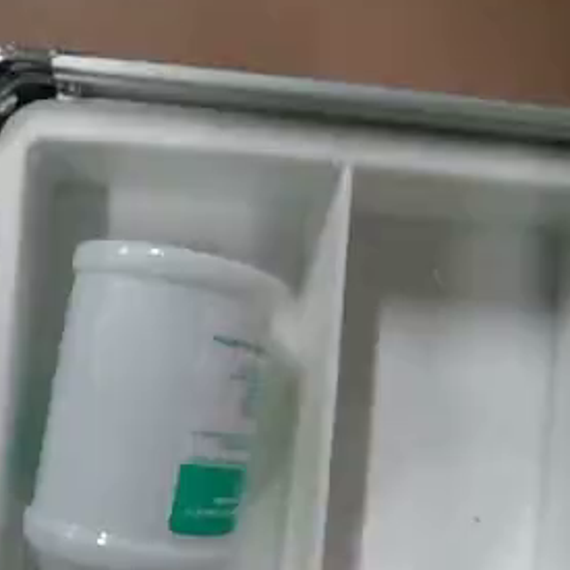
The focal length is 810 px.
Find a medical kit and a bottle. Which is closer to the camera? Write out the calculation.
Medical kit: pixel (513, 394), depth: about 20.1 cm
Bottle: pixel (150, 477), depth: about 15.5 cm
Comparison: 15.5 < 20.1
Answer: bottle
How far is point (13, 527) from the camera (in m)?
0.165
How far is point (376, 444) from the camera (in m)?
0.200
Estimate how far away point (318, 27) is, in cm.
27.7
